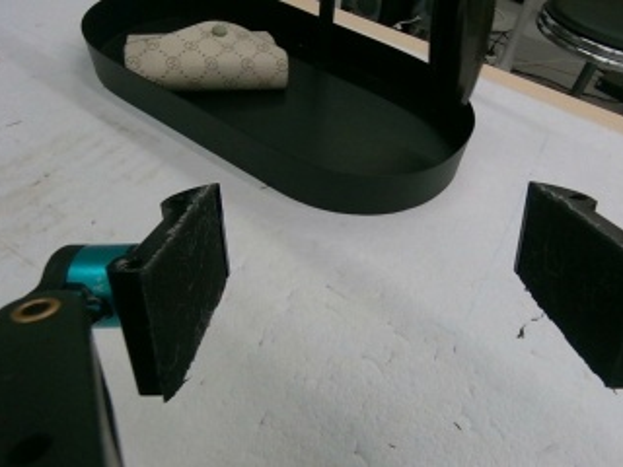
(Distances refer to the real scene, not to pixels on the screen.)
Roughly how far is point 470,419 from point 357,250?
0.10 meters

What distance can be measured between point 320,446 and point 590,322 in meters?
0.11

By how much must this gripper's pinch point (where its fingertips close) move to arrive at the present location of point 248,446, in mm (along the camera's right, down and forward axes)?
(-39, 73, 48)

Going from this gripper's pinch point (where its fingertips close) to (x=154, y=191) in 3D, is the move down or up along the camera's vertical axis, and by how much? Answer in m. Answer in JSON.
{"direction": "up", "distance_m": 0.030}

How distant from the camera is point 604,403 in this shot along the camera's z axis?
0.18 m

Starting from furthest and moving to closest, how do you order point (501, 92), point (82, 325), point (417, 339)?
point (501, 92) > point (417, 339) > point (82, 325)

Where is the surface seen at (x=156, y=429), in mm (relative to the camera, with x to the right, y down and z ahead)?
(-58, 73, 162)

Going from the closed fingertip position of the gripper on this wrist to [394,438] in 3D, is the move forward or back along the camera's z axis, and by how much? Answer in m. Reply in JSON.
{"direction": "forward", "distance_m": 0.053}

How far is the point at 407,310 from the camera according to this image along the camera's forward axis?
0.20 meters

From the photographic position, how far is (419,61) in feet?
1.01

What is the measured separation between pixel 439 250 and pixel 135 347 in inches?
7.25

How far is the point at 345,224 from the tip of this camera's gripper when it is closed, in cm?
12.6

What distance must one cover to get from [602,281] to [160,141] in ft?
0.83

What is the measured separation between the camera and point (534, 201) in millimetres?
107

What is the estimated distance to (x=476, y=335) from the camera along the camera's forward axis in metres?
0.20

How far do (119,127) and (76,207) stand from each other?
0.07 metres

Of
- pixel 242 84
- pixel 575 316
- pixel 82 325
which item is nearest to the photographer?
pixel 82 325

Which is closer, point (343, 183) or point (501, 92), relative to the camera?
point (343, 183)

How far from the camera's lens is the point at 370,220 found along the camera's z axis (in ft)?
0.79

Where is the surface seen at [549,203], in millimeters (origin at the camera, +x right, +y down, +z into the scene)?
(57, -7, 97)

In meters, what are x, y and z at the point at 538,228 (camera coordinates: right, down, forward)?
(0.058, -0.001, 0.105)

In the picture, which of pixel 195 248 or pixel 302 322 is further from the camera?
pixel 302 322

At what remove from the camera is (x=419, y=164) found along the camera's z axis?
0.907 ft

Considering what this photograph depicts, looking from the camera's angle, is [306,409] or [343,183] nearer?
[306,409]

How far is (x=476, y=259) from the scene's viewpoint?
0.744ft

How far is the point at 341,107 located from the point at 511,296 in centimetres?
18.0

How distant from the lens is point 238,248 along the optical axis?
22.1 cm
